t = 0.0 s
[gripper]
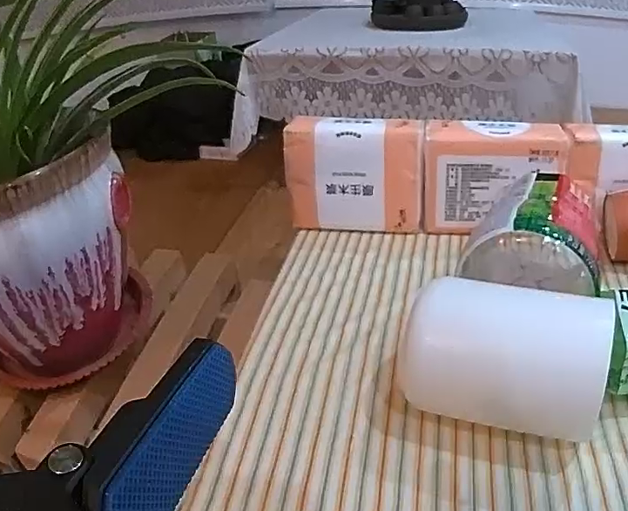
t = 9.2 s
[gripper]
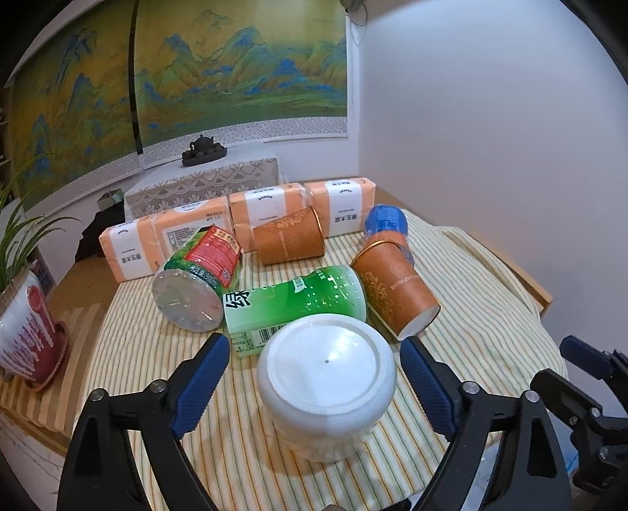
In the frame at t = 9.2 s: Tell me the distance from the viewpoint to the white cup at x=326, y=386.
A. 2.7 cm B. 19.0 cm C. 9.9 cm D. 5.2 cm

C.

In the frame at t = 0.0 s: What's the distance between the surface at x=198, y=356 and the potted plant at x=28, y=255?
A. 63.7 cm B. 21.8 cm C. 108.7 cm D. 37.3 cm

B.

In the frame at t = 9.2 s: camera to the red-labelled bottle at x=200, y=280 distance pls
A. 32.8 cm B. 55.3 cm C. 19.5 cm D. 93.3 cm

C.

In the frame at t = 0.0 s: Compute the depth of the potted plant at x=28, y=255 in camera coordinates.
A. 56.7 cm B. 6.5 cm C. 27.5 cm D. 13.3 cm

C.

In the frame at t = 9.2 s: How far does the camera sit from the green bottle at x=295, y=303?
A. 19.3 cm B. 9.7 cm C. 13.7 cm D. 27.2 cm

A.

